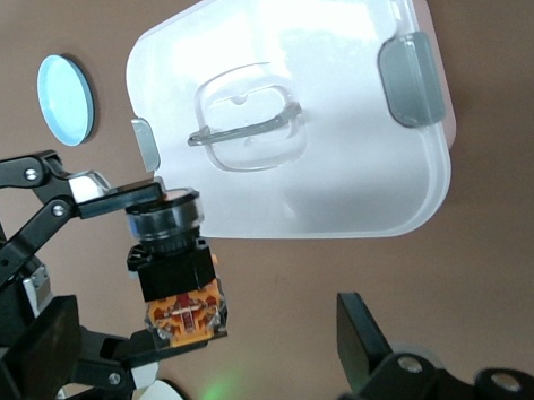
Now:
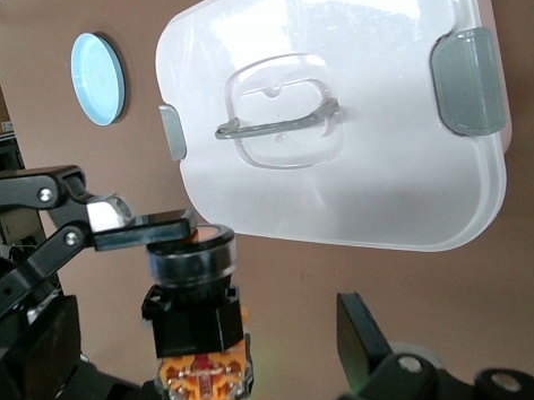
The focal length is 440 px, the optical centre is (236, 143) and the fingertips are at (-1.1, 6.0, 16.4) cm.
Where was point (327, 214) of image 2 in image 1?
[295, 210]
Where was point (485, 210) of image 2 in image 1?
[434, 194]
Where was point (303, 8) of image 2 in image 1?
[263, 21]
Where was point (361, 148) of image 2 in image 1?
[323, 146]
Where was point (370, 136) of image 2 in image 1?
[330, 134]
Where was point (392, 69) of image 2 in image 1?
[345, 72]
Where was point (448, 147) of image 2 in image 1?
[398, 139]
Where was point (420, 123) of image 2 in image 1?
[373, 119]
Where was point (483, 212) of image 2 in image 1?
[432, 196]
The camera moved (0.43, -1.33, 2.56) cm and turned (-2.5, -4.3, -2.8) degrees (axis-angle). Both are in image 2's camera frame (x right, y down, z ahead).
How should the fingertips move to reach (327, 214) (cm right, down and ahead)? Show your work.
Same point in image 1: (295, 210)
Lens distortion: small
With the camera's turn undone = (295, 210) rotated by (2.5, 4.3, 2.8) degrees = (326, 195)
Disparity in y = 195 − 214 = -19 px
Pixels from centre = 195 − 143 = 52 px
Depth = (focal length × move down − pixels from centre × move ahead) / disparity = (440 × (-1.33) − 52 × 2.56) / (-19) = (-585.2 − 133.12) / (-19) = -718.32 / (-19) = 37.8 cm
Right of the camera = (x − centre x) × depth / focal length = (327 − 236) × 37.8 / 440 = 7.8 cm
Down from the camera = (y − centre y) × depth / focal length = (214 − 143) × 37.8 / 440 = 6.1 cm
Offset = (right, down, depth) − fingertips = (7.8, 6.1, 37.8) − (-1.1, 6.0, 16.4) = (8.9, 0.1, 21.4) cm
Between the fingers? no
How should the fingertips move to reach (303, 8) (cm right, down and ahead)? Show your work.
Same point in image 1: (263, 21)
Lens distortion: small
With the camera's turn undone = (263, 21) rotated by (2.5, 4.3, 2.8) degrees = (303, 1)
Disparity in y = 1 − 8 = -7 px, too small to triangulate
Depth by eye ≈ 33.6 cm
Right of the camera = (x − centre x) × depth / focal length = (303 − 236) × 33.6 / 440 = 5.1 cm
Down from the camera = (y − centre y) × depth / focal length = (8 − 143) × 33.6 / 440 = -10.3 cm
Offset = (right, down, depth) − fingertips = (5.1, -10.3, 33.6) − (-1.1, 6.0, 16.4) = (6.2, -16.3, 17.2) cm
Between the fingers? no
